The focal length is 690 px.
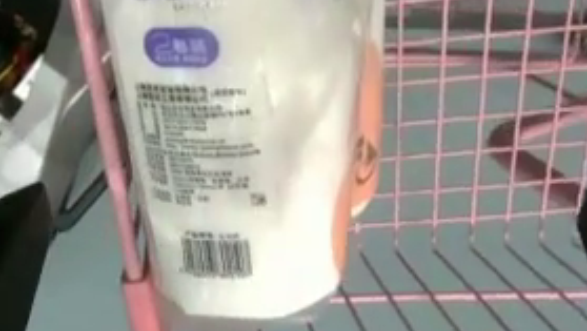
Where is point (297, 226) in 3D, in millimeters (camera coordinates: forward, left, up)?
(240, -1, -22)

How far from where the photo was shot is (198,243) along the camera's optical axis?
238 mm

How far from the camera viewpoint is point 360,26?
24.9 centimetres

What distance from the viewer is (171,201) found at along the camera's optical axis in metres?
0.24

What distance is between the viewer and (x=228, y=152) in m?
0.22

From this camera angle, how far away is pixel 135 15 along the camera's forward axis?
0.21 meters

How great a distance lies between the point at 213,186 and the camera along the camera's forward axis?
0.749 feet

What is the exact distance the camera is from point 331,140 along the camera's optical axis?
240 millimetres

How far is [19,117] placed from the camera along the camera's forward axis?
72.7cm

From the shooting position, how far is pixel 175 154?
0.748ft

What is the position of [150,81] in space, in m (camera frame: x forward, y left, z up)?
(0.221, 0.046, 0.026)
